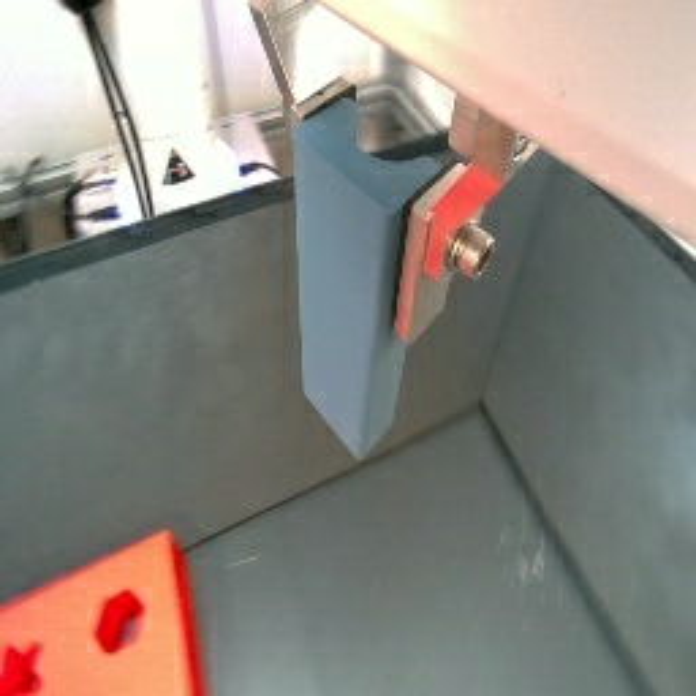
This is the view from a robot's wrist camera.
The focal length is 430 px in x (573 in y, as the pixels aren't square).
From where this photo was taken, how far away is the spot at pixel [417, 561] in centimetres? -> The camera is 39.8 centimeters from the spot at pixel [417, 561].
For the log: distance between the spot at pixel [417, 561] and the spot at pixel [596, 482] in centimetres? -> Roughly 17.4 centimeters.
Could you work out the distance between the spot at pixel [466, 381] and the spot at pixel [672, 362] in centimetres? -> 18.2 centimeters
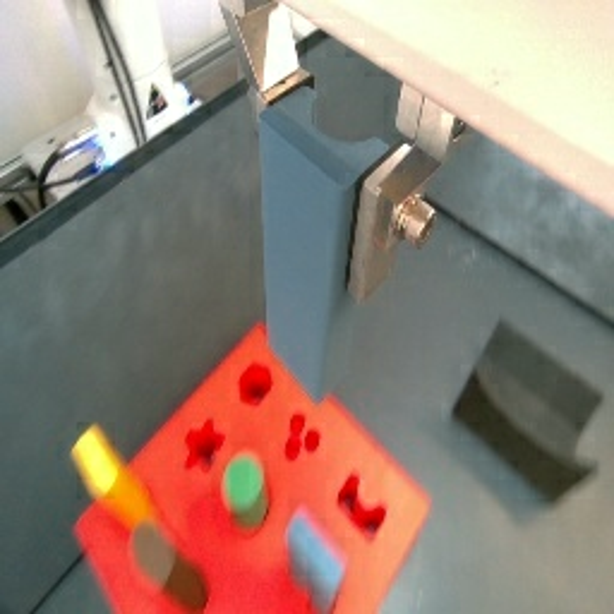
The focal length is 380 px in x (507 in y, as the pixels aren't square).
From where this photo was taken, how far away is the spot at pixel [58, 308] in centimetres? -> The camera is 35.4 centimeters from the spot at pixel [58, 308].
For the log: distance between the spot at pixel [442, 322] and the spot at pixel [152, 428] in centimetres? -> Roughly 37.1 centimeters.
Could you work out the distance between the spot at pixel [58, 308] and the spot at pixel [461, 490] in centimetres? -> 42.9 centimeters
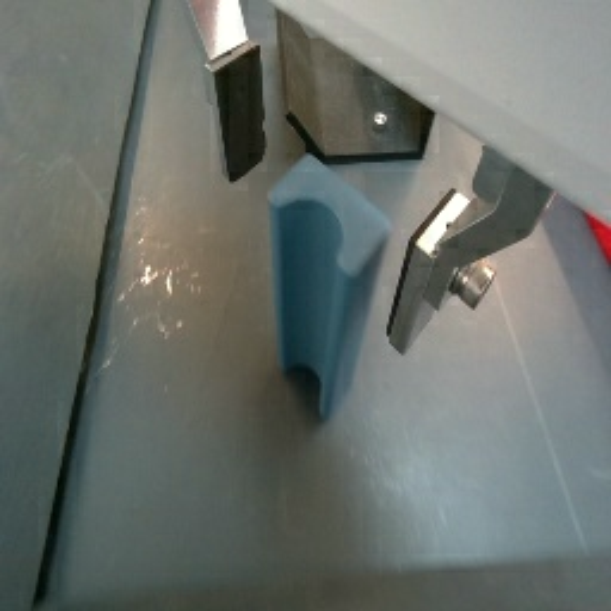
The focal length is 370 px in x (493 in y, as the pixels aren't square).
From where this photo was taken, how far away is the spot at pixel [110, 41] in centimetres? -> The camera is 29.9 centimeters from the spot at pixel [110, 41].
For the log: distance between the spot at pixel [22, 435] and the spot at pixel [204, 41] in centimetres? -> Roughly 15.6 centimeters.
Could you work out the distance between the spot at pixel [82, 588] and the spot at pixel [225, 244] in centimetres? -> 15.8 centimeters
